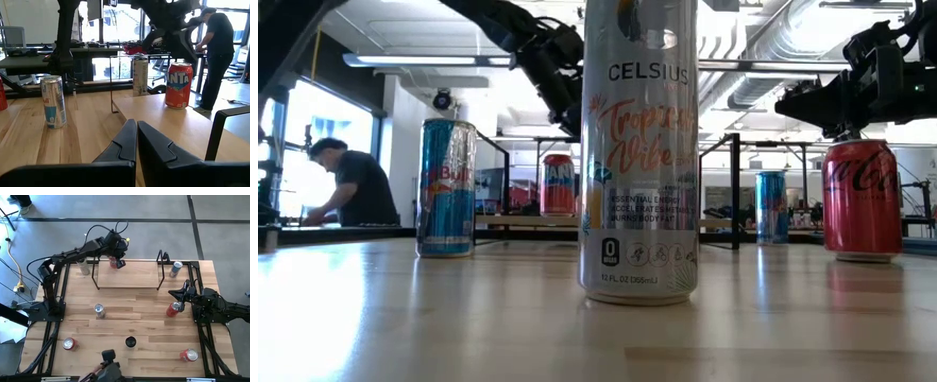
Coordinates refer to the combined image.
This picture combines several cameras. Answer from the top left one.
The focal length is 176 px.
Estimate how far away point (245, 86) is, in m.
3.89
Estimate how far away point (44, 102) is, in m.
0.45
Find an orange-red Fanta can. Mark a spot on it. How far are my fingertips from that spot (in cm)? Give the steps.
Where the fingertips would meet: pixel (141, 128), depth: about 10.9 cm
Orange-red Fanta can: pixel (178, 85), depth: about 46.7 cm
Ahead = object depth - fingertip depth = 46.7 - 10.9 = 35.8 cm
Right of the fingertips: about 13.5 cm
Down from the fingertips: about -5.3 cm
Distance = sqrt(ahead^2 + right^2 + down^2) = sqrt(35.8^2 + 13.5^2 + (-5.3)^2) = 38.6 cm
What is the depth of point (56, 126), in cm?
46.7
